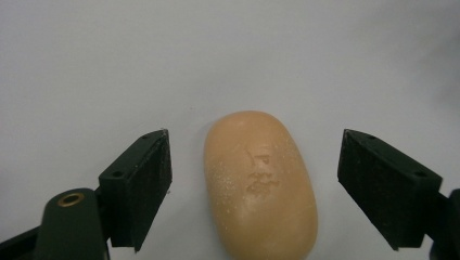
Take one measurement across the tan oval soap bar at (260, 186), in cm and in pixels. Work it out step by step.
Actual size ≈ 5.4 cm
Opposite edges: (210, 197), (309, 177)
Apparent size = √((309 − 210)² + (197 − 177)²) = 101 px
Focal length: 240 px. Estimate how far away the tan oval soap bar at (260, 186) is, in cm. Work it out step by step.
Distance from the camera = focal length × actual size / apparent size = 240 × 5.4 / 101 = 12.8 cm
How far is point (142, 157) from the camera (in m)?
0.075
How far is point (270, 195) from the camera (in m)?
0.118
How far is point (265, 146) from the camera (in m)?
0.132
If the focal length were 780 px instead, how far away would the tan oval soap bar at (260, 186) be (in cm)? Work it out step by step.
Distance from the camera = focal length × actual size / apparent size = 780 × 5.4 / 101 = 41.7 cm
